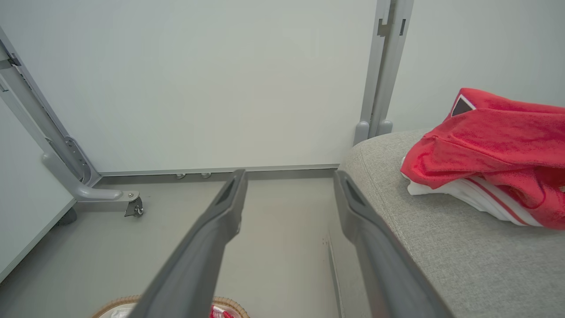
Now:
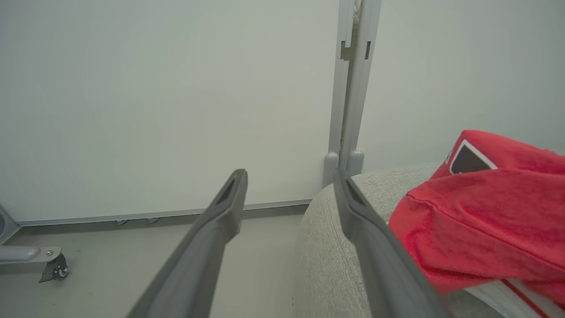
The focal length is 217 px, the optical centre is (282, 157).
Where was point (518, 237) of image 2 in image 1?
[483, 148]
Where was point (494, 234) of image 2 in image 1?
[468, 146]
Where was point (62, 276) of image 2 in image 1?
[139, 214]
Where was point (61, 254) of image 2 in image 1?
[138, 197]
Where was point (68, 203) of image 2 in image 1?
[142, 157]
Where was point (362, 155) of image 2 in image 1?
[390, 124]
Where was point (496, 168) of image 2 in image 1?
[475, 108]
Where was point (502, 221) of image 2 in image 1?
[475, 139]
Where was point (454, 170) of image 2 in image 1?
[453, 115]
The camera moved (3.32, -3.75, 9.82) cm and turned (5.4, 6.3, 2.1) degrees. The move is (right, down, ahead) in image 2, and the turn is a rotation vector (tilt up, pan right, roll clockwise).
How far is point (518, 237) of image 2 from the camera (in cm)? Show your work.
Match in image 1: (483, 148)
Lens distortion: too large to triangulate
Estimated depth ≈ 10.6 cm
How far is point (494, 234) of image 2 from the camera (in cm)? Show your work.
Match in image 1: (468, 146)
Lens distortion: too large to triangulate
Estimated depth ≈ 11.1 cm
